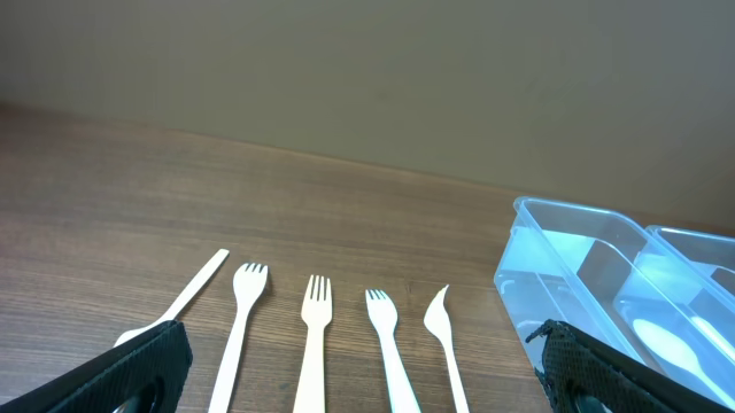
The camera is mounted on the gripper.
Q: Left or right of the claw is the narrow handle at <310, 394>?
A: Left.
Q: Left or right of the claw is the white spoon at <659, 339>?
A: Right.
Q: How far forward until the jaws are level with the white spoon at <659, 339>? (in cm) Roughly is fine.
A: 19 centimetres.
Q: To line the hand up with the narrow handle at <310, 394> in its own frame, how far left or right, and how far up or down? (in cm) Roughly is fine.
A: Left: 4 centimetres, down: 16 centimetres.
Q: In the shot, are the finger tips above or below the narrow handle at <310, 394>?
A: Above.
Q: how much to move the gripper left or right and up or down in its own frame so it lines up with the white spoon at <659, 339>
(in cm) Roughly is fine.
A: Right: 28 centimetres, down: 19 centimetres.
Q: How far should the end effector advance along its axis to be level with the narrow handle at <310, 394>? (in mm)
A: 104 millimetres.
